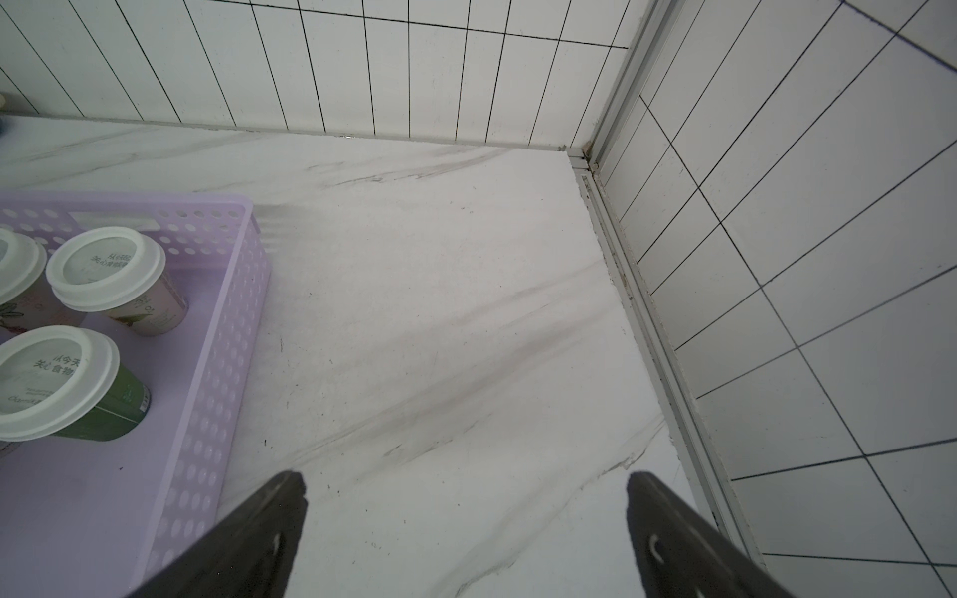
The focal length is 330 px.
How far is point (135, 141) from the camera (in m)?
0.454
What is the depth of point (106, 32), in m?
0.432
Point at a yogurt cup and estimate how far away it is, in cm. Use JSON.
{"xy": [71, 393], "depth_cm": 21.5}
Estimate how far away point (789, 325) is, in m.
0.301
